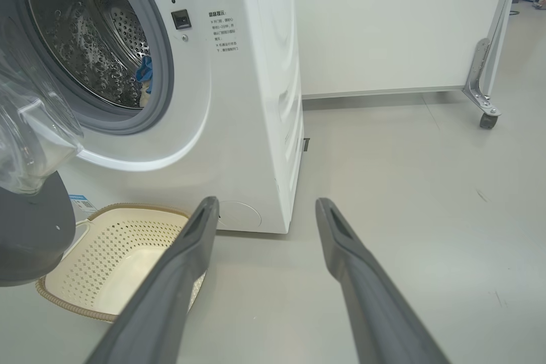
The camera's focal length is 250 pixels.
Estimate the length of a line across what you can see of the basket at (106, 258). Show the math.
Actual size ~ 23.9 cm
Opposite edges: (69, 310), (146, 206)
Apparent size = sqrt((146 - 69)**2 + (310 - 206)**2) = 129 px
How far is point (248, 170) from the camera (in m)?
0.463
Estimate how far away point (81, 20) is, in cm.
60.8
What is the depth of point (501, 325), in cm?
39.6
